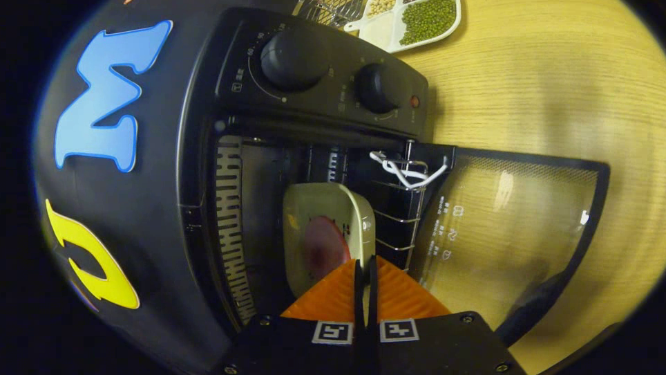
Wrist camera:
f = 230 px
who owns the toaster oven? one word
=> Unknown
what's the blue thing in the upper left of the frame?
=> a blue letter M
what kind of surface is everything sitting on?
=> It's a light yellowish surface with a wood grain look.
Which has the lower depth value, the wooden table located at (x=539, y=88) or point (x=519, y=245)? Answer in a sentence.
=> In the comparison between the wooden table located at (x=539, y=88) and point (x=519, y=245), the closer to the camera is the wooden table located at (x=539, y=88).
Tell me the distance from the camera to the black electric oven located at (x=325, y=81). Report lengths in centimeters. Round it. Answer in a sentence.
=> The picture puts the black electric oven located at (x=325, y=81) at a depth of 11 cm.
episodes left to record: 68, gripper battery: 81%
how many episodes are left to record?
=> There are 68 episodes left to record.
